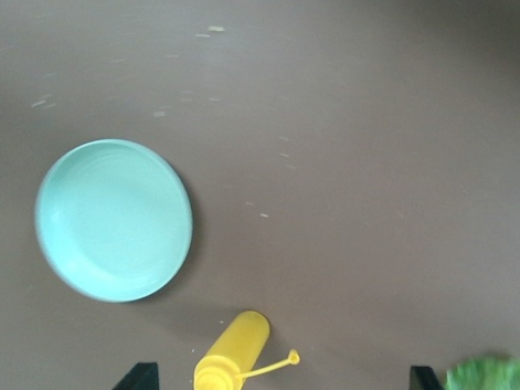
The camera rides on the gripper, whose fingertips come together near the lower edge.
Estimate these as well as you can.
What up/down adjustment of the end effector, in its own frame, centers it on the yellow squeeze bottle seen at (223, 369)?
Down by 4.2 in
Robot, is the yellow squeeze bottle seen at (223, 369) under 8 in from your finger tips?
No
